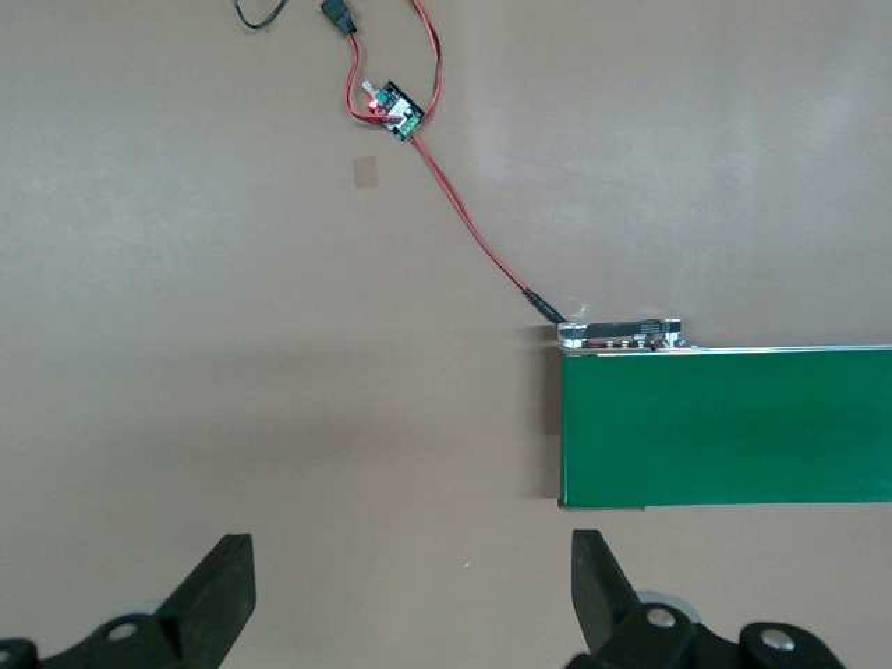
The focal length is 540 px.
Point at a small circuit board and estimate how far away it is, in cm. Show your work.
Pixel: (388, 101)
Opposite edges: (368, 82), (414, 129)
Span in the image = √((414 - 368)² + (129 - 82)²) = 66 px
Actual span ≈ 6.5 cm
Distance from the camera = focal length × actual span / span in the image = 540 × 6.5 / 66 = 53.2 cm
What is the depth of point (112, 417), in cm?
58.7
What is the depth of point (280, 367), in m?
0.57
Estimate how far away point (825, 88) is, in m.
0.52
